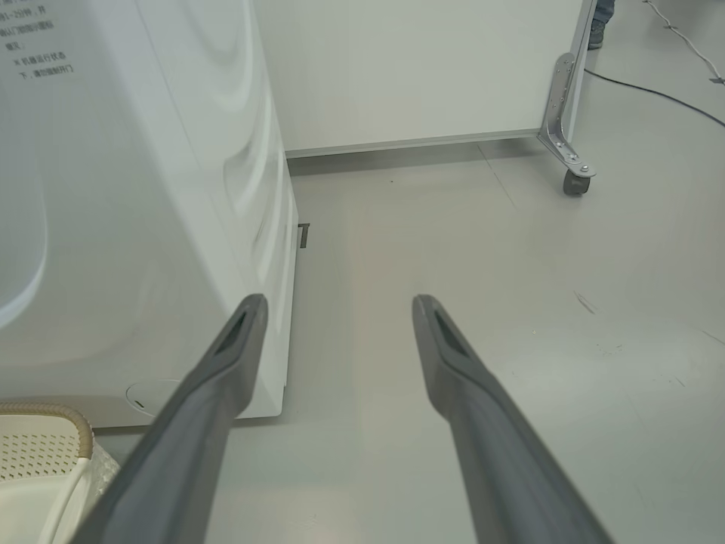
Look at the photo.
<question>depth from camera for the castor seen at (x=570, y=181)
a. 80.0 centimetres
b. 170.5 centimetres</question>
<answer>a. 80.0 centimetres</answer>
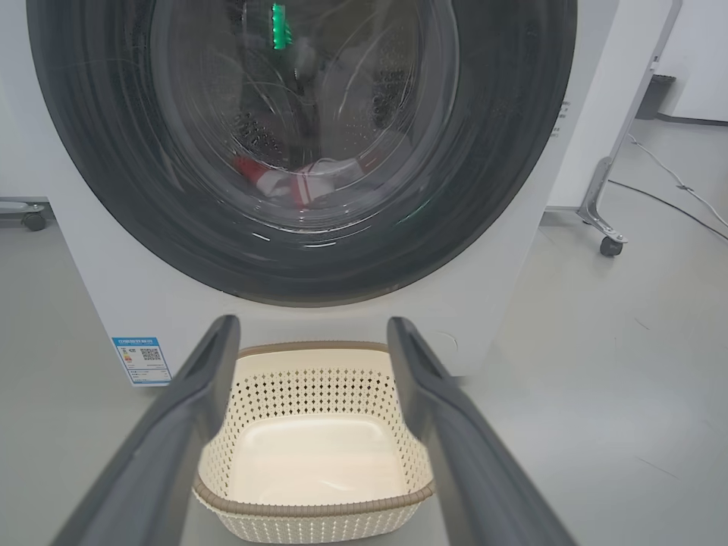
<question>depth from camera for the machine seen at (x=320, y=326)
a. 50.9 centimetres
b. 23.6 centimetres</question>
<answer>a. 50.9 centimetres</answer>
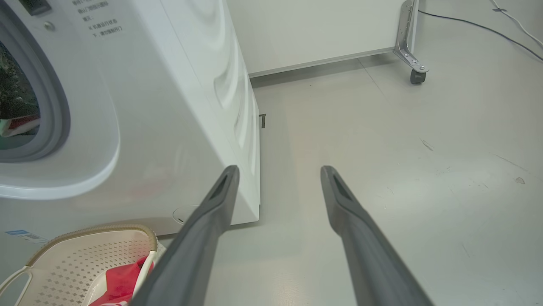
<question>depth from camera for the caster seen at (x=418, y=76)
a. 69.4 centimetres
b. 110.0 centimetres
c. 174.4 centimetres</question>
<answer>a. 69.4 centimetres</answer>
